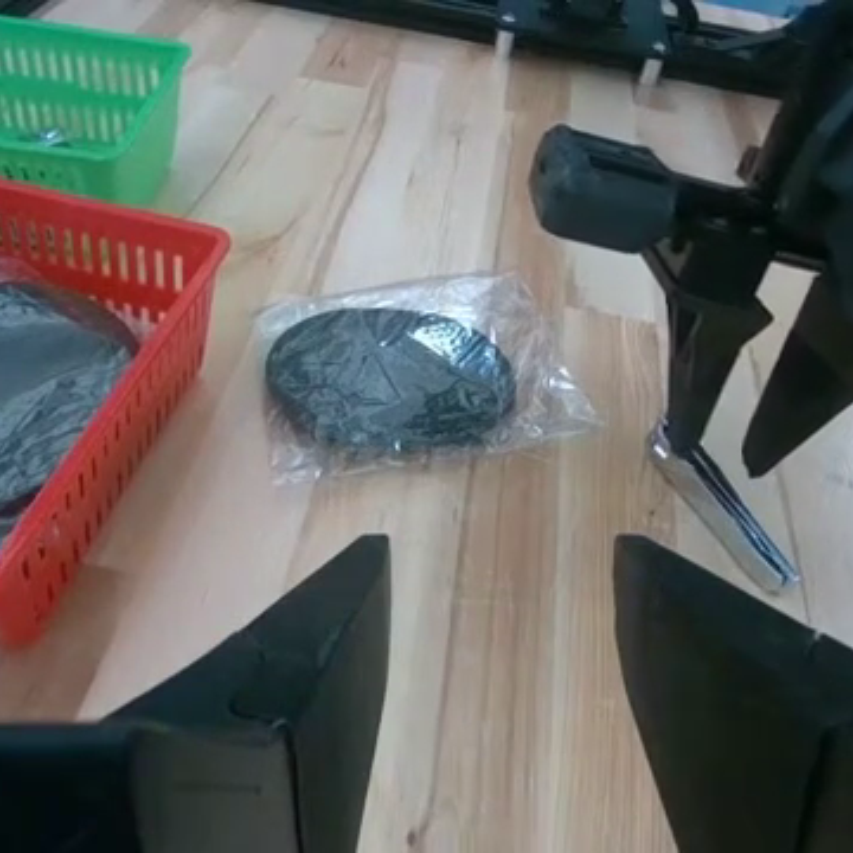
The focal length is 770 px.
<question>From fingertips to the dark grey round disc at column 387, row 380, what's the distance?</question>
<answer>approximately 19.5 cm</answer>
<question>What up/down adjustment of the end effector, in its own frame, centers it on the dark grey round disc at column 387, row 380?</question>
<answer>2.7 cm down</answer>
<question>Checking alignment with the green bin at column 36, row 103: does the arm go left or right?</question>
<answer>left</answer>
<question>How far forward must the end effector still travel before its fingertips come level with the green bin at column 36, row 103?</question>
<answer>approximately 32.0 cm</answer>
